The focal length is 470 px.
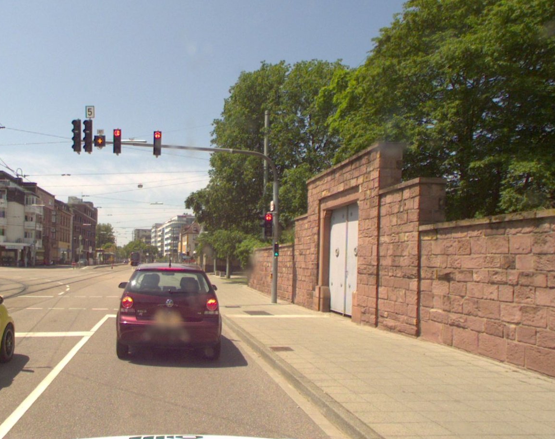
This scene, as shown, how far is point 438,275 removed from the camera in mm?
8645

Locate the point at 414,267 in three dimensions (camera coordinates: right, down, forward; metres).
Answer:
(2.31, 0.88, 9.23)

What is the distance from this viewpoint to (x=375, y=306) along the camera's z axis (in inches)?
414

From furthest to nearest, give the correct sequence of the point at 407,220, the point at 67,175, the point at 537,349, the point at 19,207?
1. the point at 19,207
2. the point at 67,175
3. the point at 407,220
4. the point at 537,349

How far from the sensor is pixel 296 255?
16.5 meters

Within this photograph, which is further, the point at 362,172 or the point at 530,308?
the point at 362,172

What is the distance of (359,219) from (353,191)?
36.0 inches

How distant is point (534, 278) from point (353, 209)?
6.26m

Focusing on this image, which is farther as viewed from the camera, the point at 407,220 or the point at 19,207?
the point at 19,207

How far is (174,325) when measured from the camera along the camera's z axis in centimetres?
652

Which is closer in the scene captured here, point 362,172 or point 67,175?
point 362,172

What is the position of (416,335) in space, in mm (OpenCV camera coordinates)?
(2341, 2079, 9064)

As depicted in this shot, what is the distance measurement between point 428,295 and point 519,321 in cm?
206

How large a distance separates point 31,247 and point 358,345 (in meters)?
71.2

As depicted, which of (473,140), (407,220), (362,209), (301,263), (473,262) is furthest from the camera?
(473,140)

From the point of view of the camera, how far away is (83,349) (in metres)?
6.96

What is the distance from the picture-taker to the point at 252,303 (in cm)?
1658

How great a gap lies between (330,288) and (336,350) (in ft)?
21.9

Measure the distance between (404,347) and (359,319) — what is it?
11.0ft

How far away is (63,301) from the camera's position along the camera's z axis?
14854mm

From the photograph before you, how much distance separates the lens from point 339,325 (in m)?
10.6

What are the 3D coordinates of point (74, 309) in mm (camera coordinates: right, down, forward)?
(-5959, 2577, 12605)

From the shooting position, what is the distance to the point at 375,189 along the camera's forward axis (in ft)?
35.6
